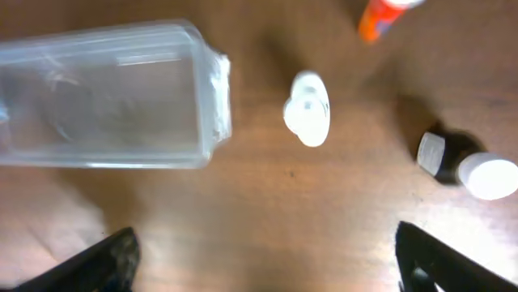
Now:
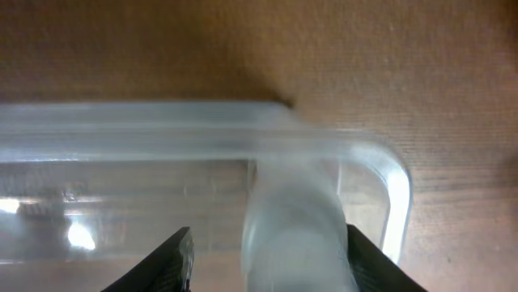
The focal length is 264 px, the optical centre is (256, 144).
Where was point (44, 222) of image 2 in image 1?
[124, 118]
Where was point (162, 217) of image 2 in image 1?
[173, 117]
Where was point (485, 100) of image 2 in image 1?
[337, 45]
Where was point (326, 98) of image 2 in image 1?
[248, 49]
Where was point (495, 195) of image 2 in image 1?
[363, 109]
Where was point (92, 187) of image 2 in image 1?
[144, 99]
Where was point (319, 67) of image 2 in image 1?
[242, 33]
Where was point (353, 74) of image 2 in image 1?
[259, 35]
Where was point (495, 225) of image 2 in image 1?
[370, 132]
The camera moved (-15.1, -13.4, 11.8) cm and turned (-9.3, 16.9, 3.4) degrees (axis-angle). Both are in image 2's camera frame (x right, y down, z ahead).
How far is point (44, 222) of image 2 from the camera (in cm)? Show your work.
Match in image 1: (124, 118)
Lens distortion: small
With the camera's turn undone = (124, 118) rotated by (9.3, -16.9, -3.4) degrees = (-5, 75)
Shift in y = 75 - 222 = -147 px
Pixels from centre = 75 - 144 = -69 px
Depth = (focal length · move down - pixels from centre · move ahead) / shift = (264 · (-13.4) - (-69) · 11.8) / (-147) = (-3537.6 - (-814.2)) / (-147) = -2723.4 / (-147) = 18.5 cm
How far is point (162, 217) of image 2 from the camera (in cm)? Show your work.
Match in image 1: (173, 117)
Lens distortion: small
With the camera's turn undone = (173, 117) rotated by (9.3, -16.9, -3.4) degrees = (67, 73)
Shift in y = 73 - 217 = -144 px
Pixels from centre = 73 - 144 = -71 px
Depth = (focal length · move down - pixels from centre · move ahead) / shift = (264 · (-13.4) - (-71) · 11.8) / (-144) = (-3537.6 - (-837.8)) / (-144) = -2699.8 / (-144) = 18.7 cm
